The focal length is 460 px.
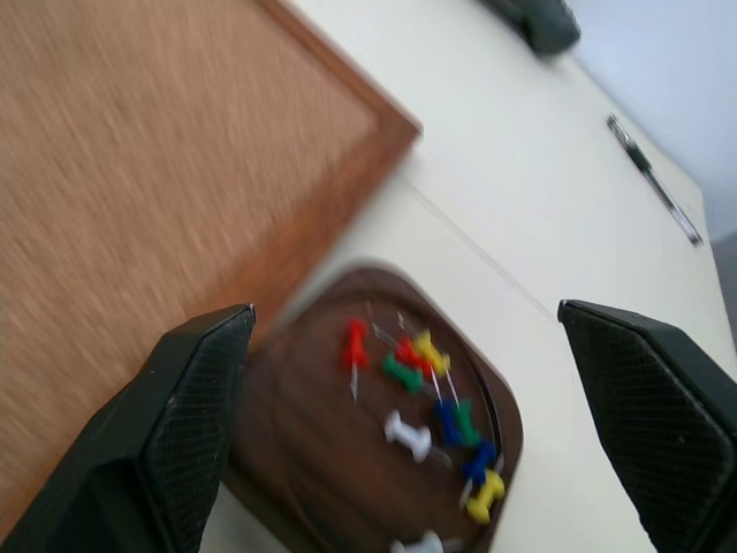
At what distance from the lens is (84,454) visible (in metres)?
0.056

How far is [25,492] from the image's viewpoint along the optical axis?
0.086 m

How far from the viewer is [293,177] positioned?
0.166 m

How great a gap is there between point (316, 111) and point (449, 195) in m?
0.087

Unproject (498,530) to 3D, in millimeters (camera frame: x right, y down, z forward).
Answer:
(50, 94, 165)

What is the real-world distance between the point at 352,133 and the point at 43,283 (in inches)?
5.34

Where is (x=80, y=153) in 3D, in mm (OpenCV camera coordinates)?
(-79, -34, 125)

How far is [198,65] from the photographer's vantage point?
6.62 inches

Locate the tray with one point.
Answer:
(302, 454)

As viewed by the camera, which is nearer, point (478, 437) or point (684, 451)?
point (684, 451)

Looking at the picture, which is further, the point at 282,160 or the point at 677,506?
the point at 282,160

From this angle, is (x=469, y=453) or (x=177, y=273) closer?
(x=177, y=273)

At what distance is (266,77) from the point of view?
0.611ft

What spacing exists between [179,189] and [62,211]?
32 mm

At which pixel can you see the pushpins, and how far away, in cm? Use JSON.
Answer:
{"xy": [450, 429], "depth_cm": 16.0}

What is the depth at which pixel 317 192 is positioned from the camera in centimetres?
16.9

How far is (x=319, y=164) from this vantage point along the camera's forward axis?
0.178 metres

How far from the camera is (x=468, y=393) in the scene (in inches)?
6.90

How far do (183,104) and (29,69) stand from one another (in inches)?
1.69
